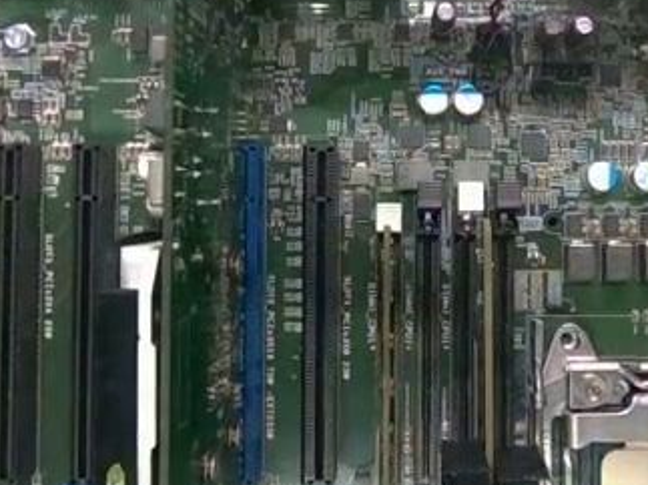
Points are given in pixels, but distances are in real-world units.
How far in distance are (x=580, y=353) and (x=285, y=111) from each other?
0.104m

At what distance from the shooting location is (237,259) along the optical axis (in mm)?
203

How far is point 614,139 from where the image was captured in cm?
21.0

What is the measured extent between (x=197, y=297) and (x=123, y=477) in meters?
0.036

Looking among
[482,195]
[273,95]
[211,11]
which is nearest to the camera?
[211,11]

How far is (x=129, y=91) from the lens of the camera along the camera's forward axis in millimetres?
225

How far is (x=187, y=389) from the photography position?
0.540 ft

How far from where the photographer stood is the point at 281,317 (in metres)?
0.223

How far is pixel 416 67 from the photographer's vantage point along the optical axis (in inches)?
8.49

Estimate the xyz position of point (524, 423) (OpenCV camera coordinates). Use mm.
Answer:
(55, 49, 215)

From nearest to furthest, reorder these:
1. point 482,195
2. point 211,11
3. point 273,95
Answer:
1. point 211,11
2. point 482,195
3. point 273,95

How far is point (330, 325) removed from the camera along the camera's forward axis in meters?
0.219

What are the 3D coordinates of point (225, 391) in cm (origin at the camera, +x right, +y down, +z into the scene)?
(-2.2, 3.4, 19.3)

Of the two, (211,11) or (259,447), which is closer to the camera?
(211,11)

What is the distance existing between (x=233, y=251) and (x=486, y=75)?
3.27 inches

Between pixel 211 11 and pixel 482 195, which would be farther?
pixel 482 195

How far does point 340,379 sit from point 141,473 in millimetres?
75

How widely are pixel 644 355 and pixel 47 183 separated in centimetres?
17.0

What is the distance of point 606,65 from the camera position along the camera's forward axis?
210mm

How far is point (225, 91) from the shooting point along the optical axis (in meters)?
0.184

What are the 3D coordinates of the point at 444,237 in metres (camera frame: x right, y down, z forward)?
(0.032, -0.001, 0.212)

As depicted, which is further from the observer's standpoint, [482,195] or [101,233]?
[101,233]

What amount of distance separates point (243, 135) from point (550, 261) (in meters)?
0.089
